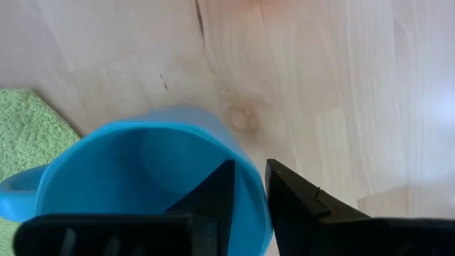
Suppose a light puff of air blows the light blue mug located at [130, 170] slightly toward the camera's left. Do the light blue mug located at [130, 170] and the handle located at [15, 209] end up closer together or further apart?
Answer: closer together
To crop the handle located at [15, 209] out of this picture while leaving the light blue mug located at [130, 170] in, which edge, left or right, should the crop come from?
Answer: left
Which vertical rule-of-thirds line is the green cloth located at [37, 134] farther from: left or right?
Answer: right
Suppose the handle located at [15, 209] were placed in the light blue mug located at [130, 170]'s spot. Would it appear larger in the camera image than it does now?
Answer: no
